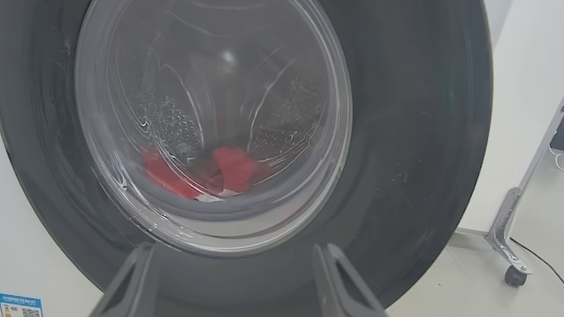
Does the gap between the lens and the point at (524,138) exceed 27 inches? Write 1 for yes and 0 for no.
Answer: 1
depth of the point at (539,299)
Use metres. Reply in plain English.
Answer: Looking through the camera, the point at (539,299) is about 1.077 metres away.
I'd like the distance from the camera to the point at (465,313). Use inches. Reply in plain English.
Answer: Seen from the camera, the point at (465,313) lies at a depth of 37.7 inches.
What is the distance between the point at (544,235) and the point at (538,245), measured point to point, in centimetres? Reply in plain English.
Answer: As the crow flies, the point at (544,235) to the point at (538,245) is 11.2 centimetres.
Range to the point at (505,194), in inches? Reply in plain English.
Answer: In this image, the depth of the point at (505,194) is roughly 47.2 inches.
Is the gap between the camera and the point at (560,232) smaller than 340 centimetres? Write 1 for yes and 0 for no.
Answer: 1
